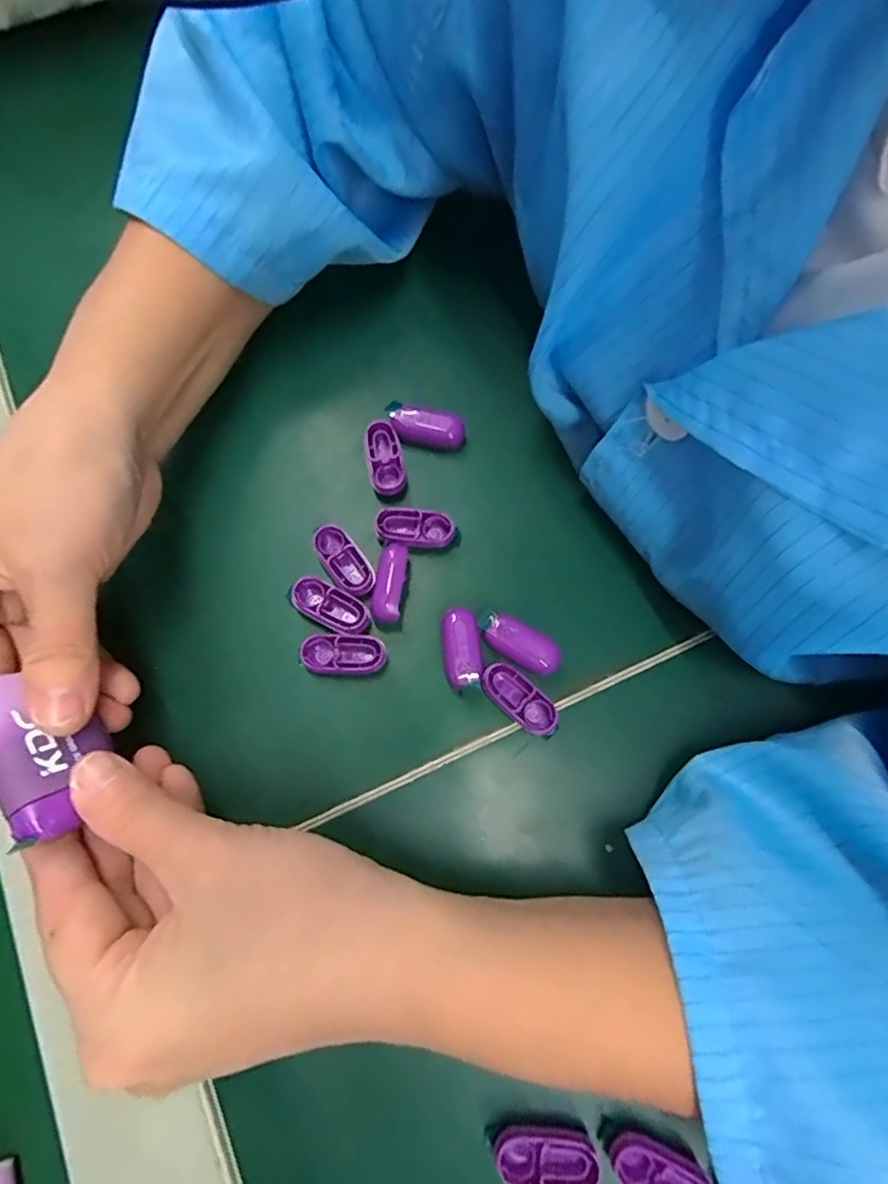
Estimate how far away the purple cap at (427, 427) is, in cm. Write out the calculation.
Opposite edges: (389, 420), (466, 434)
Real span ≈ 3.6 cm
Span in pixels = √((466 - 389)² + (434 - 420)²) = 78 px
Focal length ≈ 590 px
Depth = focal length · real span / span in pixels = 590 · 3.6 / 78 = 27.2 cm
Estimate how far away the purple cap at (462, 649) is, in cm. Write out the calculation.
Opposite edges: (453, 607), (462, 690)
Real span ≈ 3.4 cm
Span in pixels = √((462 - 453)² + (690 - 607)²) = 83 px
Depth = focal length · real span / span in pixels = 590 · 3.4 / 83 = 24.2 cm
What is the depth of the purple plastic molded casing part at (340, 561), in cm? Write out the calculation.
Opposite edges: (320, 526), (368, 596)
Real span ≈ 3.6 cm
Span in pixels = √((368 - 320)² + (596 - 526)²) = 85 px
Depth = focal length · real span / span in pixels = 590 · 3.6 / 85 = 25.0 cm
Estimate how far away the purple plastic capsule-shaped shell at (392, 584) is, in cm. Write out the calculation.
Opposite edges: (396, 543), (383, 625)
Real span ≈ 3.5 cm
Span in pixels = √((396 - 383)² + (625 - 543)²) = 83 px
Depth = focal length · real span / span in pixels = 590 · 3.5 / 83 = 24.9 cm
